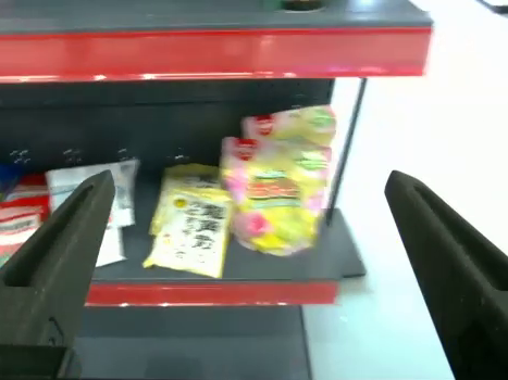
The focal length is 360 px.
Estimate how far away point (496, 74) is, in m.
2.229
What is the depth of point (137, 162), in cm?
80.4
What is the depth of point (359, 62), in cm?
31.0
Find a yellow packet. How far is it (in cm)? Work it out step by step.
Position in the image: (189, 250)
Edge pixels: (161, 225), (228, 235)
Apparent size = √((228 − 161)² + (235 − 225)²) = 68 px
Real size ≈ 12.5 cm
Distance = focal length × real size ÷ apparent size = 360 × 12.5 ÷ 68 = 66.2 cm
